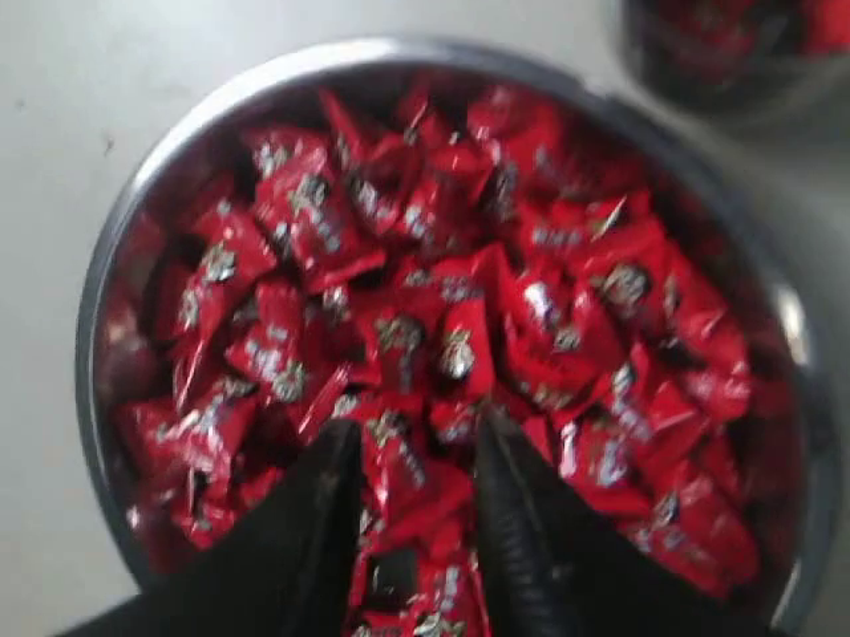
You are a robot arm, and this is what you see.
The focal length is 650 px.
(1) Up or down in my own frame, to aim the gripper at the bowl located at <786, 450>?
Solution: down
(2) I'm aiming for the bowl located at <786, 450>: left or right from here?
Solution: right
